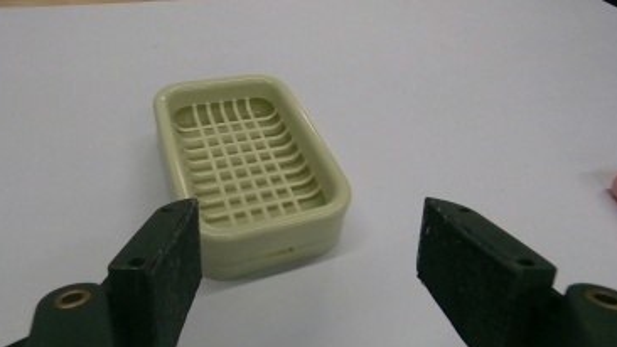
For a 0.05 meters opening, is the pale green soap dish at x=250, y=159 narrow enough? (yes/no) no
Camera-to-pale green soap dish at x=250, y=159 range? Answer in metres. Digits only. 0.214
